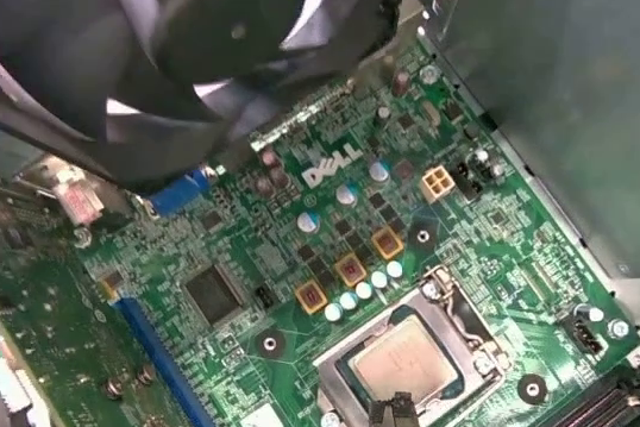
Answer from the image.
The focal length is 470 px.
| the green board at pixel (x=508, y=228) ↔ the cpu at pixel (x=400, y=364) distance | 7.2 cm. |
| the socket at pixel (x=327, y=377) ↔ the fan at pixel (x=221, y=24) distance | 13.1 cm. |
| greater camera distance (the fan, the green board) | The green board. |
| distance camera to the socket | 18.1 cm. |
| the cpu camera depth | 18.2 cm. |
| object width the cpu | 3.2 cm. |
